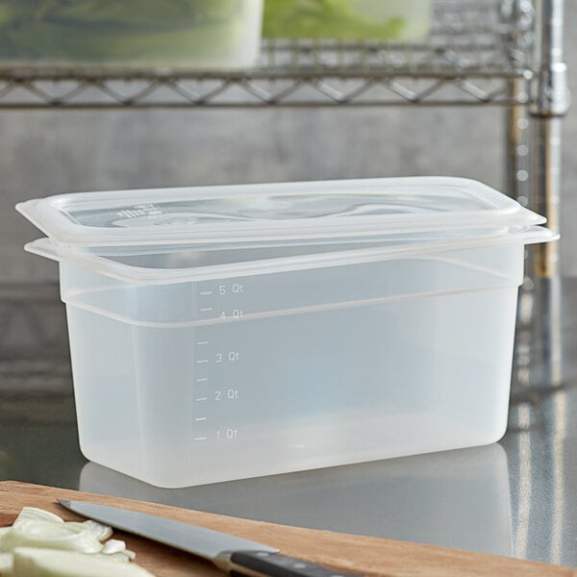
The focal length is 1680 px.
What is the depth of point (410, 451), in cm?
115.8
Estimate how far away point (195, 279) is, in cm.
107.2
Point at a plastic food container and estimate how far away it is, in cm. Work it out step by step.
Location: (287, 320)
Edge pixels: (71, 336), (514, 309)
Apparent size = √((514 - 71)² + (336 - 309)²) = 444 px
True size ≈ 29.6 cm
Distance from the camera = focal length · true size / apparent size = 1680 · 29.6 / 444 = 112.0 cm
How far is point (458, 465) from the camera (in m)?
1.147
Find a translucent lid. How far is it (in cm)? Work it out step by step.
Location: (270, 212)
Edge pixels: (20, 212), (543, 219)
Apparent size = √((543 - 20)² + (219 - 212)²) = 523 px
True size ≈ 36.1 cm
Distance from the camera = focal length · true size / apparent size = 1680 · 36.1 / 523 = 116.0 cm
